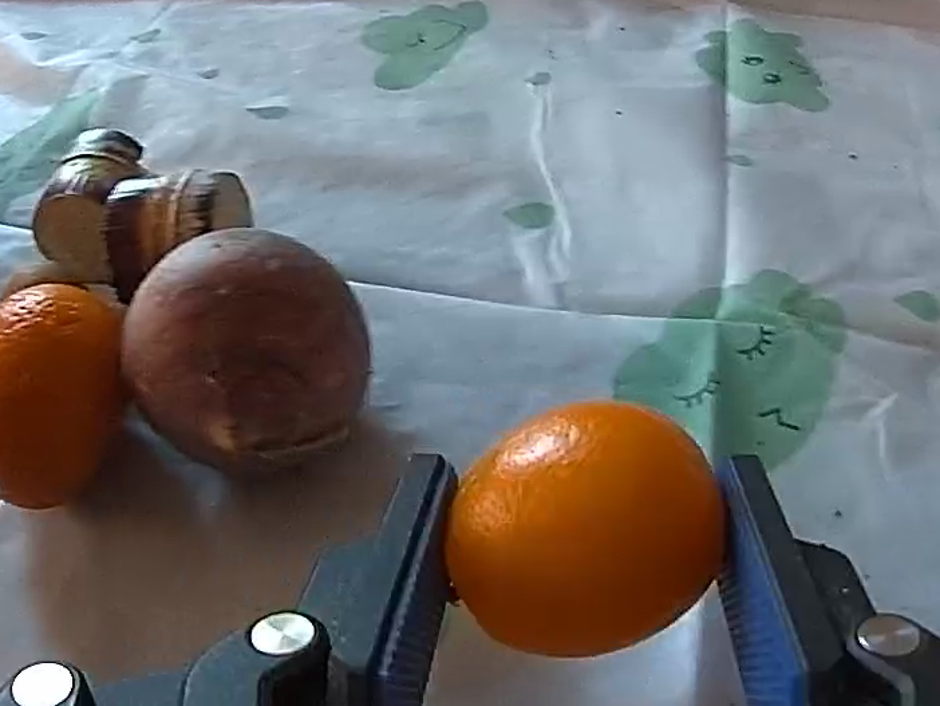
To bring the round orange located at column 585, row 529 to the round brown fruit located at column 244, row 336, should the robot move it toward the left or the right side of the image? Answer: left
which way does the round brown fruit located at column 244, row 336 move in the image to get to the round orange located at column 585, row 529, up or down? Answer: down
Is the width of the round orange located at column 585, row 529 over 9.1 cm? Answer: no
